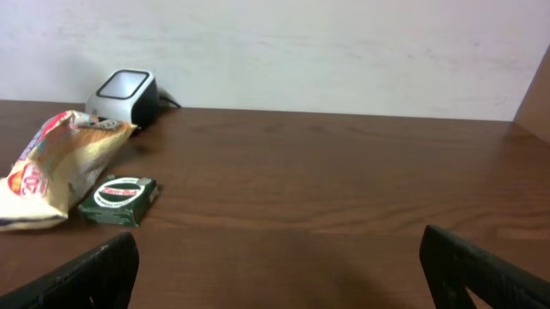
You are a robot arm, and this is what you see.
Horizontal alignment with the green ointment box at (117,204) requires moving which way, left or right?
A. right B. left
B.

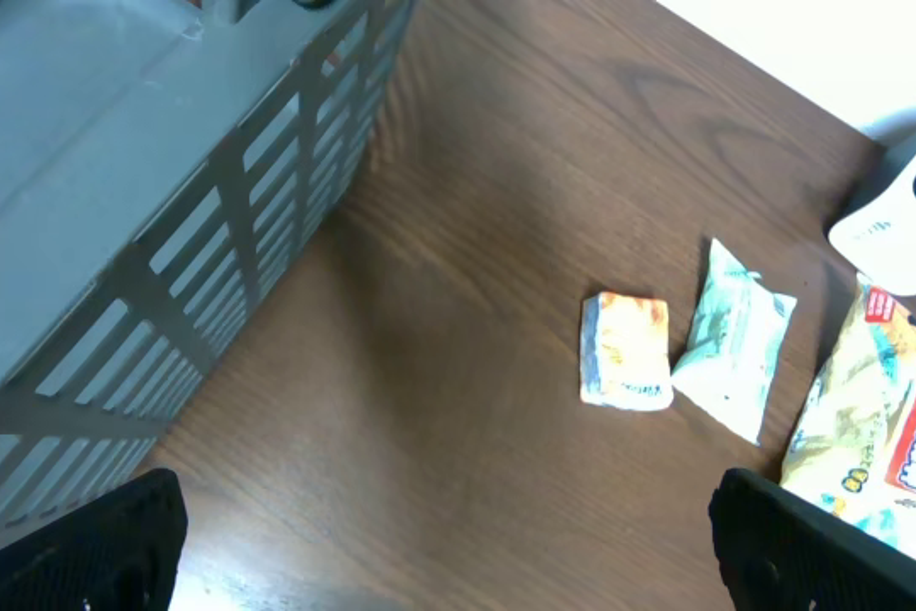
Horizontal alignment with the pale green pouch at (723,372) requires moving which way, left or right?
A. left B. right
B.

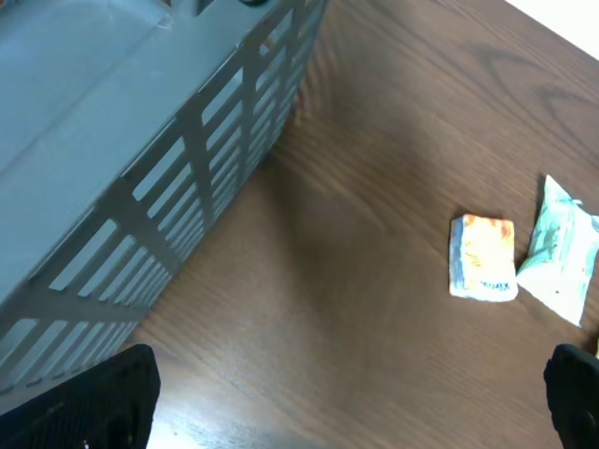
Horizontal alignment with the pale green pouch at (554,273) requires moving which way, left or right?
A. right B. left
A.

